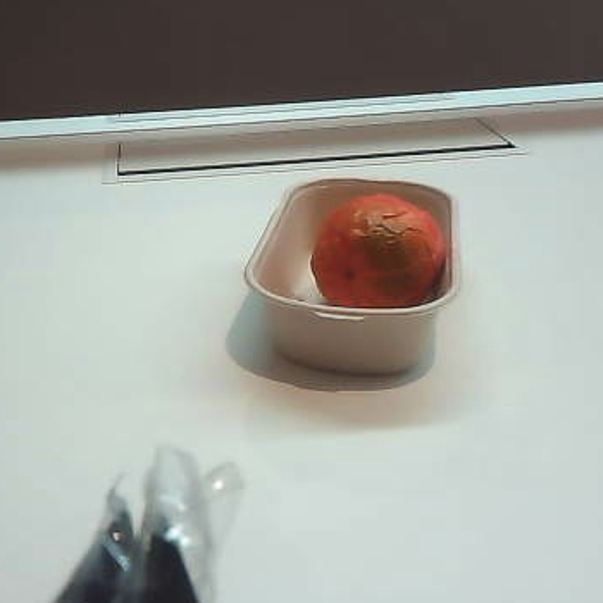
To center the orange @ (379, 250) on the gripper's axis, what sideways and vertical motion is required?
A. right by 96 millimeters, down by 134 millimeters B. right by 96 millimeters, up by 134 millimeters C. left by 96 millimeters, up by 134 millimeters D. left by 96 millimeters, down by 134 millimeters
A.
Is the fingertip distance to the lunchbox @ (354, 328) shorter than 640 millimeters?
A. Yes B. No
A.
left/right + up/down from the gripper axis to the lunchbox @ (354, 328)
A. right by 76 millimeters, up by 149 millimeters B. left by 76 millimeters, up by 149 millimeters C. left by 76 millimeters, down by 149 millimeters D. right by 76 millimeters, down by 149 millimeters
D.
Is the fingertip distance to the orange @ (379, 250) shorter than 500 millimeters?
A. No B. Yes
B.
